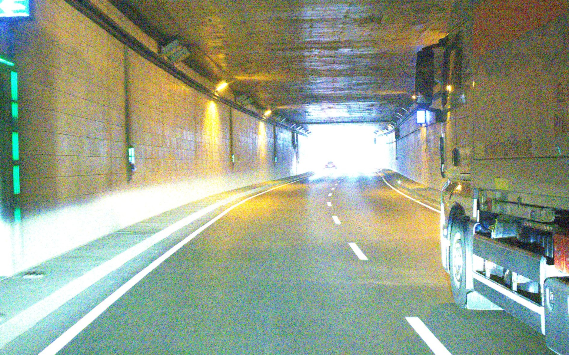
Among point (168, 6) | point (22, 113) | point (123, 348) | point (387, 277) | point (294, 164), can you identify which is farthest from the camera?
point (294, 164)

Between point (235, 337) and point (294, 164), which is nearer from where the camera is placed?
point (235, 337)

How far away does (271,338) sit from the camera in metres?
8.79

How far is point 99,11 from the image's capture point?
16.9 metres

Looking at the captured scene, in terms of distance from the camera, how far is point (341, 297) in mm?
11436

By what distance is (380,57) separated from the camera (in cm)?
3295

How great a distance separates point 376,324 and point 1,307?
3.42m

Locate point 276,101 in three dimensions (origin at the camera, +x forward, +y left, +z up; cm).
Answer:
(5731, 45, 417)

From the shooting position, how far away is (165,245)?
17.9 metres

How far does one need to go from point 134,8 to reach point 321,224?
22.8ft

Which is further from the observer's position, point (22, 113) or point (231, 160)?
point (231, 160)

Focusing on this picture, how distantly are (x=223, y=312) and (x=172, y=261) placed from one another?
16.6 ft

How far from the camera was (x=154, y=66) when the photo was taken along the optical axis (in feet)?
78.0

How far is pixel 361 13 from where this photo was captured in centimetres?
2228

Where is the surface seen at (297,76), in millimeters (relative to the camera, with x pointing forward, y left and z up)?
(40096, -482, 3867)

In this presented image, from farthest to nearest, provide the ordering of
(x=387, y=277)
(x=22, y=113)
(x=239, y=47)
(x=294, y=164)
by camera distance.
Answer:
(x=294, y=164) → (x=239, y=47) → (x=387, y=277) → (x=22, y=113)

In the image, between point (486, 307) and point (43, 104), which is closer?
point (486, 307)

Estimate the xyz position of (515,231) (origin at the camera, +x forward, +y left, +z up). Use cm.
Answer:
(899, -200, -46)

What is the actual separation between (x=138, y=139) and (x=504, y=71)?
13280 millimetres

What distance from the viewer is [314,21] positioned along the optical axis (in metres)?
23.9

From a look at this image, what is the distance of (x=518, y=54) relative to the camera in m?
8.07

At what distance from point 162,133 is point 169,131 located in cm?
125

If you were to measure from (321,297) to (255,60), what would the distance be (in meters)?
22.0
